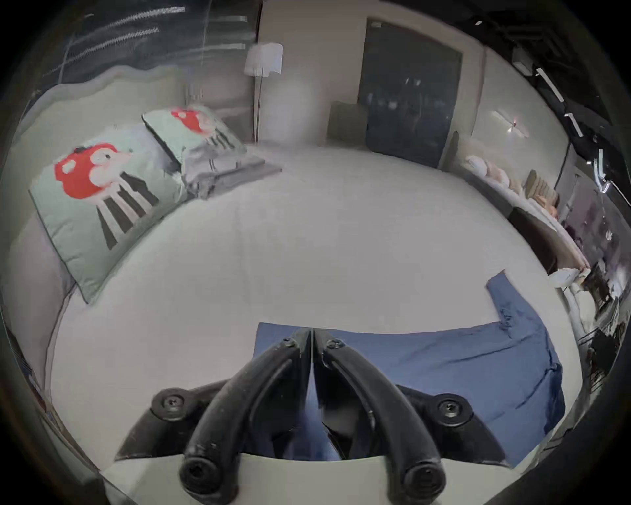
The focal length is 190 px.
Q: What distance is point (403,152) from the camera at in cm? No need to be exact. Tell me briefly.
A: About 232cm.
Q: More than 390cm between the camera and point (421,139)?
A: No
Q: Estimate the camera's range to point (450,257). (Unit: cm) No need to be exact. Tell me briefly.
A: About 36cm from the camera.
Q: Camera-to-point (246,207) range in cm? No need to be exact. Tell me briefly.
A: 44cm.
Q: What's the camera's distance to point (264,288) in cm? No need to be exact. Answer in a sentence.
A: The camera is 27cm from point (264,288).
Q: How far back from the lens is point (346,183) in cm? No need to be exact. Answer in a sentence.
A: That's 59cm.
